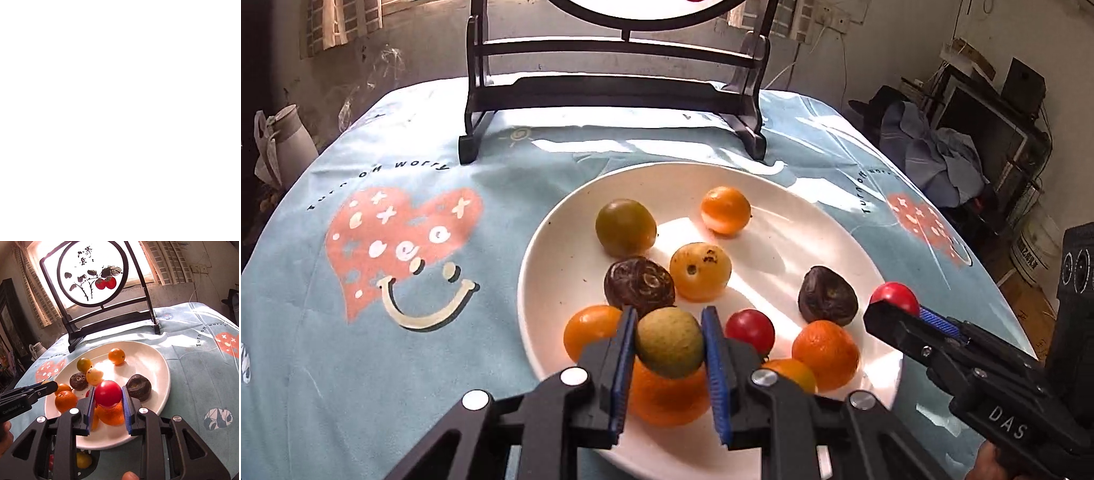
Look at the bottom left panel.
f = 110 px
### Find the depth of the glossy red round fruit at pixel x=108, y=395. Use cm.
Roughly 10.1 cm

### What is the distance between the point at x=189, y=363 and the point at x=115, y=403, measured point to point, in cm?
Roughly 16.8 cm

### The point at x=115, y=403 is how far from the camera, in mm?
Roughly 104 mm

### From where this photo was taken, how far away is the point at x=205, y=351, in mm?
Roughly 192 mm

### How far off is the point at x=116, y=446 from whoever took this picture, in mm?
Roughly 102 mm

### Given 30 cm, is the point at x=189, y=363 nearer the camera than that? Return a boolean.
True

